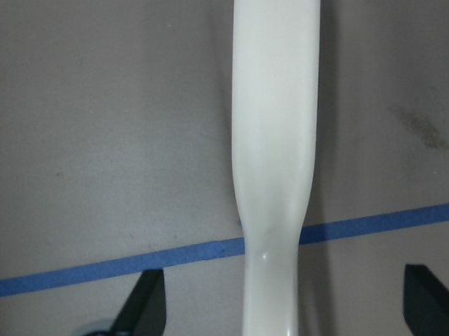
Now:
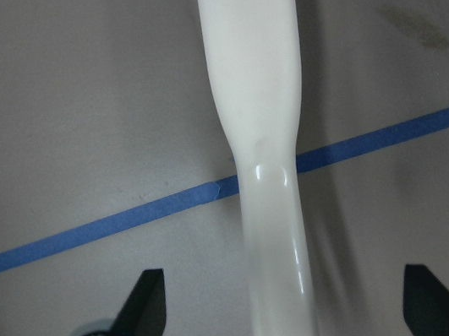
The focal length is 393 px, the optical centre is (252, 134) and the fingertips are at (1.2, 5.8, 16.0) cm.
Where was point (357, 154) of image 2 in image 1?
[352, 235]
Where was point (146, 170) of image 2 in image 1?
[159, 221]
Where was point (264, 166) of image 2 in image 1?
[270, 253]
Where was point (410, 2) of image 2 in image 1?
[418, 105]
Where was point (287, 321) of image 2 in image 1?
out of view
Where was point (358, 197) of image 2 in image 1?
[348, 274]
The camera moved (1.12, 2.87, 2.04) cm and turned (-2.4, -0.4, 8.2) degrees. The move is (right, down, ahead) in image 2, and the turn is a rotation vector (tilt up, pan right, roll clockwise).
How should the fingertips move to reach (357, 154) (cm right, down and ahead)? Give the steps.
In image 1: (352, 235)
Lens distortion: small
Corrected for the turn = (352, 235) rotated by (2.4, 0.4, -8.2) degrees = (366, 203)
Shift in y = 203 - 154 = 49 px
Pixels from centre = 203 - 134 = 69 px
Depth = (focal length * move down - pixels from centre * move ahead) / shift = (393 * 2.87 - 69 * 2.04) / 49 = (1127.91 - 140.76) / 49 = 987.15 / 49 = 20.1 cm
Right of the camera = (x - centre x) * depth / focal length = (357 - 252) * 20.1 / 393 = 5.4 cm
Down from the camera = (y - centre y) * depth / focal length = (154 - 134) * 20.1 / 393 = 1.0 cm
Offset = (right, down, depth) - fingertips = (5.4, 1.0, 20.1) - (1.2, 5.8, 16.0) = (4.2, -4.8, 4.1) cm
Would the fingertips close on that exact spot? no
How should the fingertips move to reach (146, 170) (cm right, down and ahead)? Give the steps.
In image 1: (159, 221)
Lens distortion: small
Corrected for the turn = (159, 221) rotated by (2.4, 0.4, -8.2) degrees = (175, 216)
Shift in y = 216 - 170 = 46 px
Pixels from centre = 216 - 134 = 82 px
Depth = (focal length * move down - pixels from centre * move ahead) / shift = (393 * 2.87 - 82 * 2.04) / 46 = (1127.91 - 167.28) / 46 = 960.63 / 46 = 20.9 cm
Right of the camera = (x - centre x) * depth / focal length = (146 - 252) * 20.9 / 393 = -5.6 cm
Down from the camera = (y - centre y) * depth / focal length = (170 - 134) * 20.9 / 393 = 1.9 cm
Offset = (right, down, depth) - fingertips = (-5.6, 1.9, 20.9) - (1.2, 5.8, 16.0) = (-6.8, -3.9, 4.9) cm
Would the fingertips close on that exact spot? no
